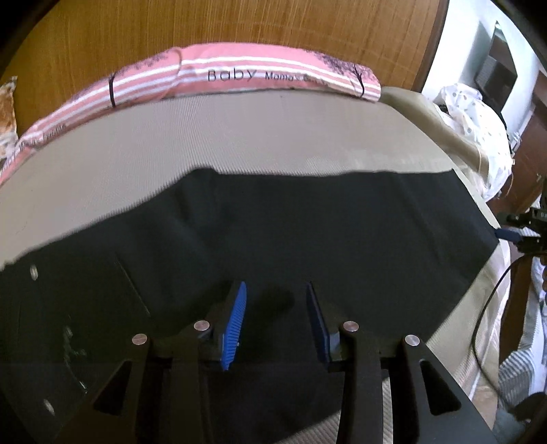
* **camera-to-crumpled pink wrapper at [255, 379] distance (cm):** no crumpled pink wrapper in view
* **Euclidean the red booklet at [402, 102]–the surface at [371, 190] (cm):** can't see any red booklet
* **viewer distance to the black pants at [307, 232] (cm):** 19.1
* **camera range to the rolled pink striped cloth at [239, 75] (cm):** 32.2
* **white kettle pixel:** no white kettle in view
